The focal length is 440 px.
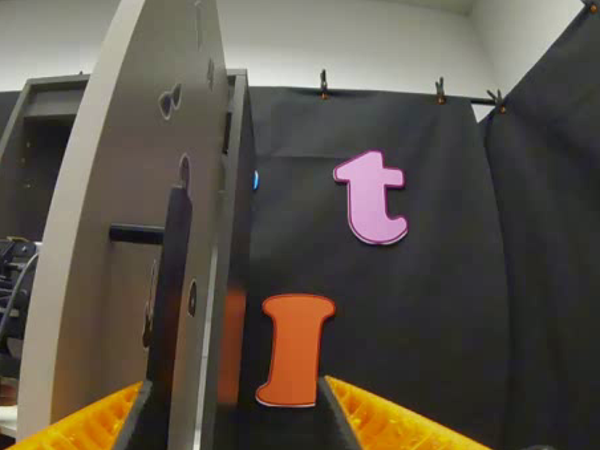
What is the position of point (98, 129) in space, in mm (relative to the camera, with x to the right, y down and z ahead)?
(-85, -46, 162)

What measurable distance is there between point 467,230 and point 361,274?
28.2 centimetres

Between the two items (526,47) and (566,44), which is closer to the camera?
(566,44)

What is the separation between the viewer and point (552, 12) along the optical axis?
4.406ft

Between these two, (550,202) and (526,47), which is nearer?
(550,202)

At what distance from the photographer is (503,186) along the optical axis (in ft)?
3.23

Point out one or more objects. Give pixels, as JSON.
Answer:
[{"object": "dark handle", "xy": [170, 286]}]

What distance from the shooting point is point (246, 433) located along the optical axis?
68.6 centimetres

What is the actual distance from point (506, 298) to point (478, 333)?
0.391 ft

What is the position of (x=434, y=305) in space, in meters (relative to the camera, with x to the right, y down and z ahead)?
(0.285, 0.193, 0.849)

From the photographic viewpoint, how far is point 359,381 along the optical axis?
0.78 m

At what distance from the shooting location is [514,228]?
928 mm

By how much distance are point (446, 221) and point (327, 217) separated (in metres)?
0.28

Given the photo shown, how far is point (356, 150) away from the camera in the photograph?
0.94m

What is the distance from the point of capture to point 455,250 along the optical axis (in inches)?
35.36

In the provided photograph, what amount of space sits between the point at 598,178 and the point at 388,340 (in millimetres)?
567

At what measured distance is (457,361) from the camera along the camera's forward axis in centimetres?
81.0

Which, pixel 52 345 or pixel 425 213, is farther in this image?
pixel 425 213
